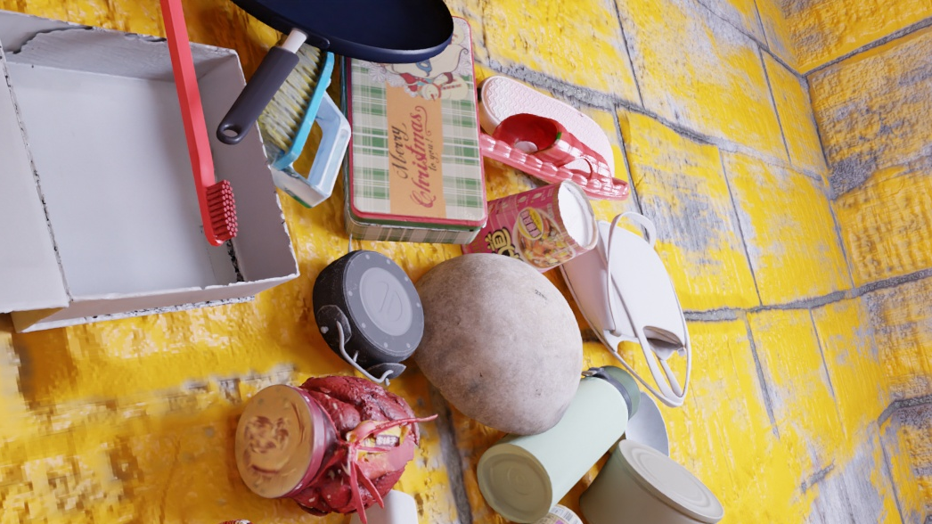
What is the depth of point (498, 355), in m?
0.67
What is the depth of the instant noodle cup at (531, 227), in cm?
80.0
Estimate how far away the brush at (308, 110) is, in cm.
61.7
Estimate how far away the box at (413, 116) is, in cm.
68.6
